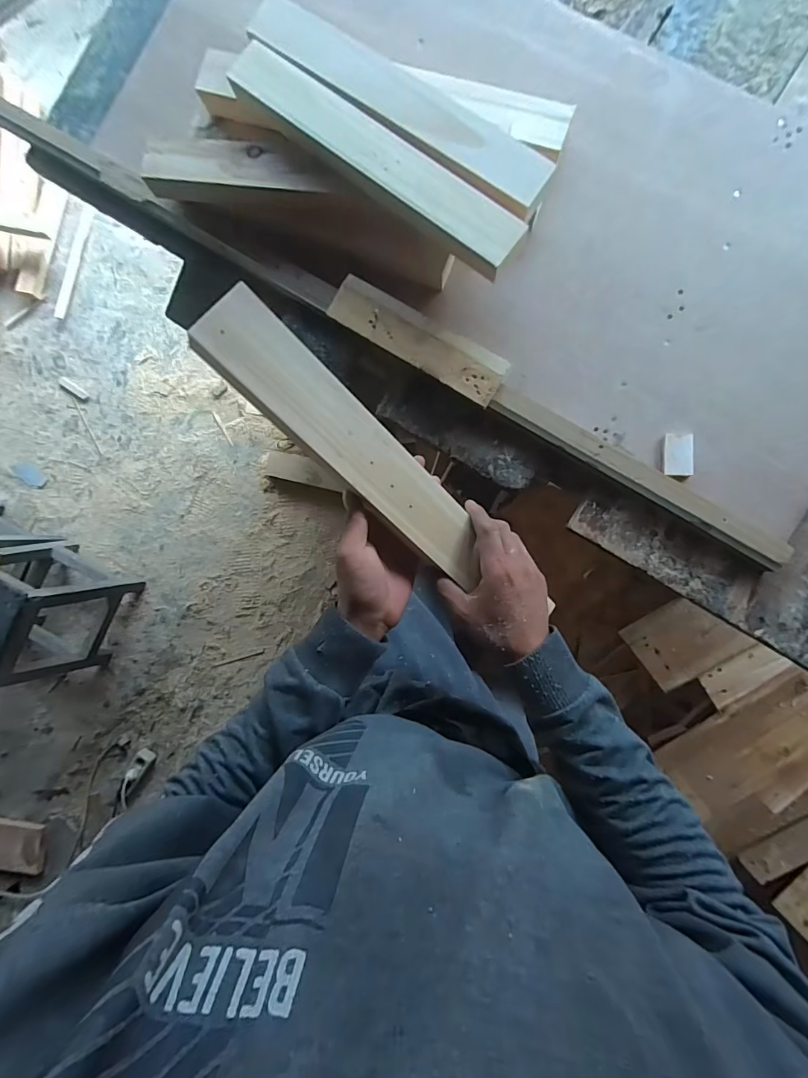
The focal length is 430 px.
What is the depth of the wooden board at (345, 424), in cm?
37.7
